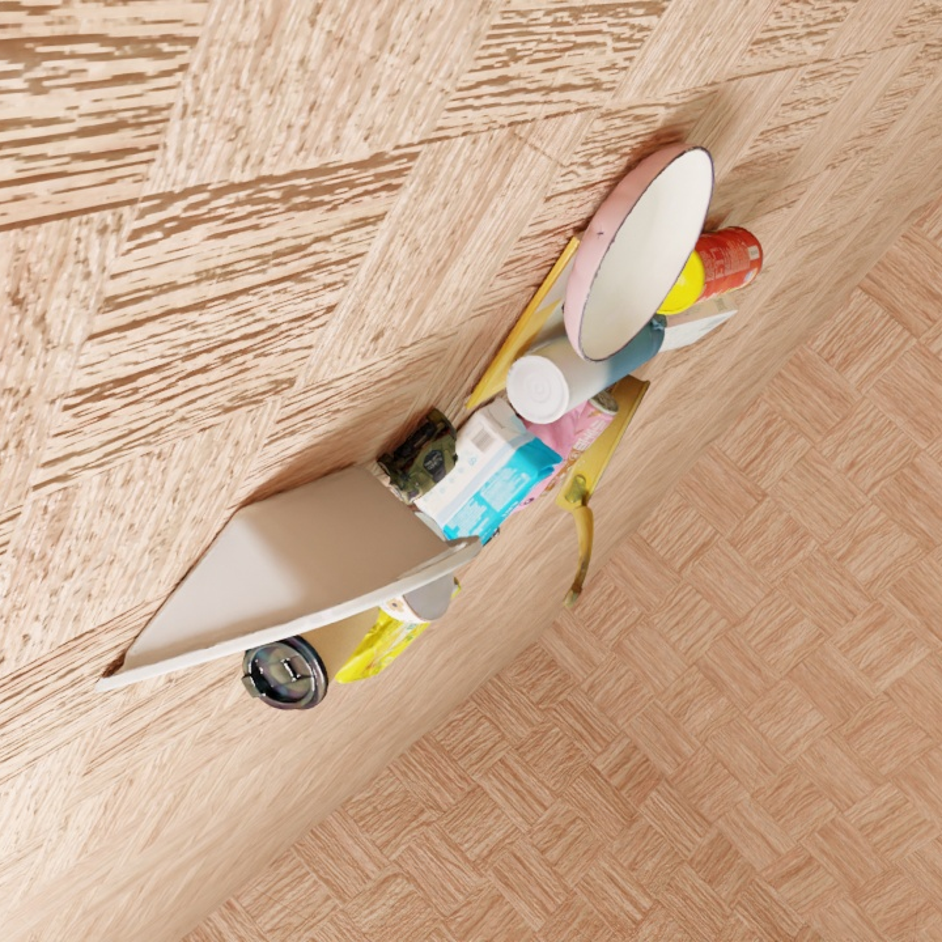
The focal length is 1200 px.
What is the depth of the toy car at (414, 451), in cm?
106.6
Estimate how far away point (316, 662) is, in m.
1.133
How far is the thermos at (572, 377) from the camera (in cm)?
113.5
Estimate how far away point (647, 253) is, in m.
0.961
